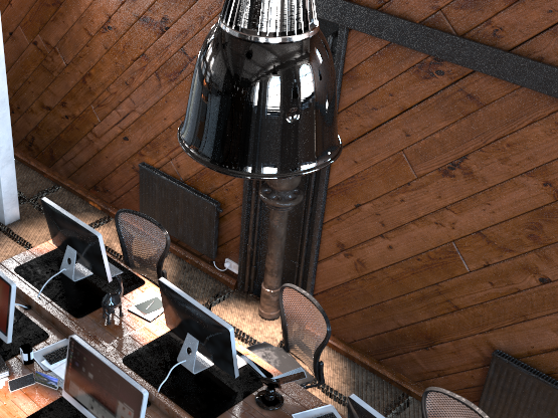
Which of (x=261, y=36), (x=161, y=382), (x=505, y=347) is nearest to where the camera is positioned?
(x=261, y=36)

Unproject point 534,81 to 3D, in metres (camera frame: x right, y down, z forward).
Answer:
(1.51, -0.75, 5.55)

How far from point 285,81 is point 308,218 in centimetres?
509

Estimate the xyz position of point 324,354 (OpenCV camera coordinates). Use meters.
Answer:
(0.38, 1.22, 7.49)

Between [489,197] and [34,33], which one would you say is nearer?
[489,197]

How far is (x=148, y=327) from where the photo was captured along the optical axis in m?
6.43

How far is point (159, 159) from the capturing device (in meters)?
8.24

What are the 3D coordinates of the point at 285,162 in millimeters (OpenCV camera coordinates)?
(14, -119, 2298)

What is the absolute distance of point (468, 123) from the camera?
6000 millimetres

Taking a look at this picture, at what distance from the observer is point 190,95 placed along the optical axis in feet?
7.80

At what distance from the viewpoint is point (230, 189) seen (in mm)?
7749

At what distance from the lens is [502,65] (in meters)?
5.64

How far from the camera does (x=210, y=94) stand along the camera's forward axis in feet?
7.45

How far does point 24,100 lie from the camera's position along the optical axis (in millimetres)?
9389

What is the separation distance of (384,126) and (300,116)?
4244 millimetres

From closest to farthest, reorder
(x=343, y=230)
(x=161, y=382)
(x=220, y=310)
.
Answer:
(x=161, y=382)
(x=343, y=230)
(x=220, y=310)

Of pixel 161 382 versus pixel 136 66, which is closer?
pixel 161 382

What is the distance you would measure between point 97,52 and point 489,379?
4520 mm

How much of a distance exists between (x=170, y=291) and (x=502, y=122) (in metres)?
2.40

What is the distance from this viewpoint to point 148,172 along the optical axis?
8278 millimetres

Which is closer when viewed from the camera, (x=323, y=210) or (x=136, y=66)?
(x=323, y=210)

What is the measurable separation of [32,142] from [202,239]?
2680 mm

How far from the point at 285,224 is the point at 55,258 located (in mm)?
1881
